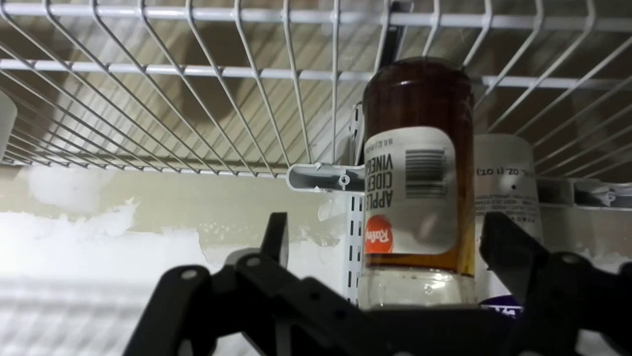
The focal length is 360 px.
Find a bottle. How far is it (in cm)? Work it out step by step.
Position in the image: (417, 271)
Endpoints: (365, 183), (472, 182)
Size in pixels = √((472 - 365)² + (183 - 182)²) = 107 px
Actual size ≈ 5.4 cm
Depth = focal length × actual size / size in pixels = 360 × 5.4 / 107 = 18.2 cm
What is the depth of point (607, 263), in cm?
44.2
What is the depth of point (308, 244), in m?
0.459
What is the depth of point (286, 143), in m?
0.360
